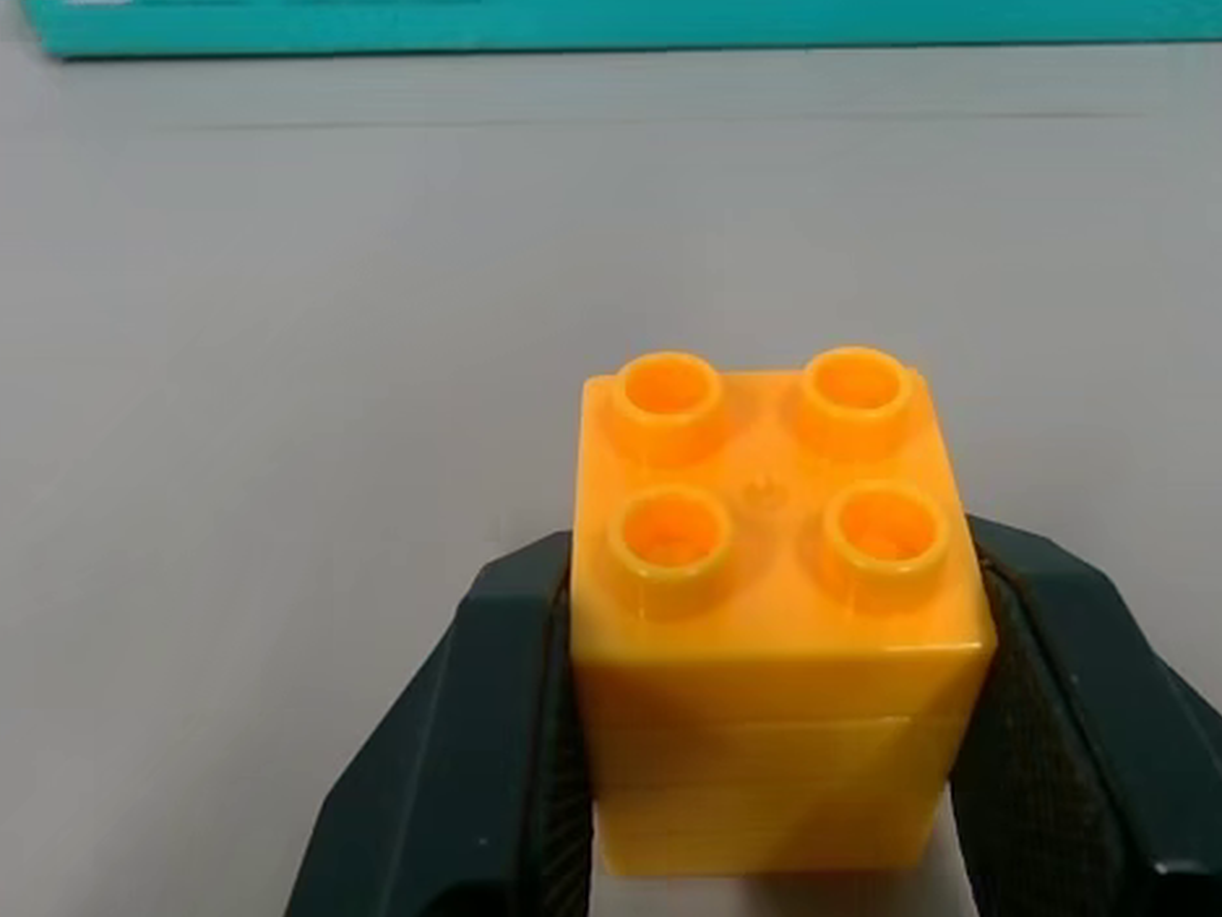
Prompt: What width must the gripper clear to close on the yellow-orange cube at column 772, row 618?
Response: I'd say 0.031 metres.

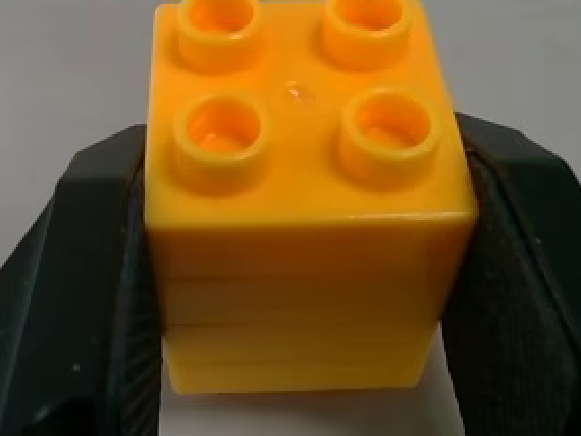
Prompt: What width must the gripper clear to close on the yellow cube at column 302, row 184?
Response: I'd say 0.031 metres.

